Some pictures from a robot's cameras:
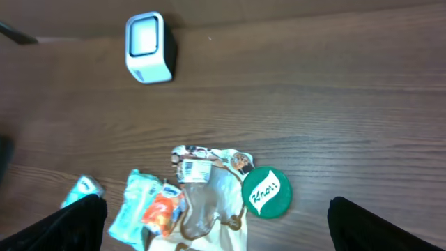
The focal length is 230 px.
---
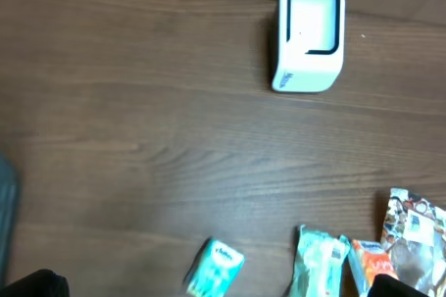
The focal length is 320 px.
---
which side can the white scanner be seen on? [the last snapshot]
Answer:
right
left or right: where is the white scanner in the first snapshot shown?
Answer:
left
